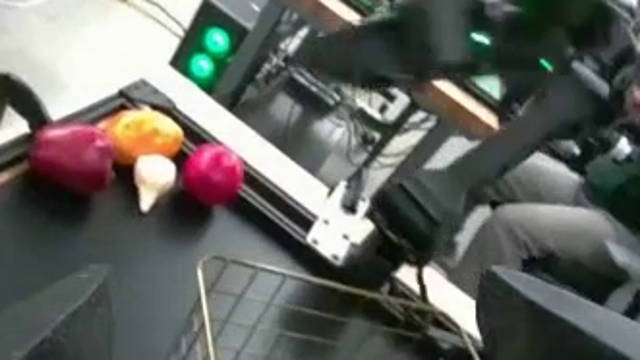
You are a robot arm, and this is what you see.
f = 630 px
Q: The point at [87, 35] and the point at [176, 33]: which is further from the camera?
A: The point at [176, 33]
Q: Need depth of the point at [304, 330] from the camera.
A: Approximately 667 millimetres
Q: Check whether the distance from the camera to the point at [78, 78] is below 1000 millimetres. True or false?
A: False
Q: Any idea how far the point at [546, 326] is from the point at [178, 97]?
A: Approximately 806 millimetres
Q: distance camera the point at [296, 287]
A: Approximately 711 millimetres
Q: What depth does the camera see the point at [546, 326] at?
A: Approximately 90 millimetres
